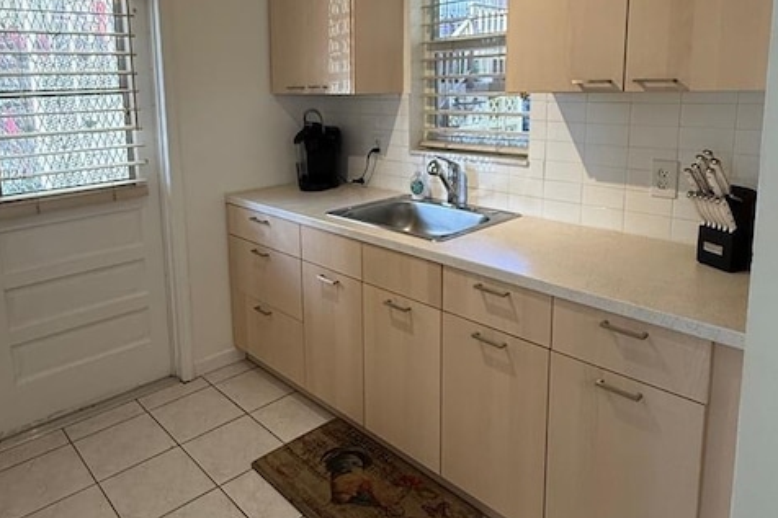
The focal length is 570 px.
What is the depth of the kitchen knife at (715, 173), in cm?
169.5
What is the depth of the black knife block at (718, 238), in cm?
162.5
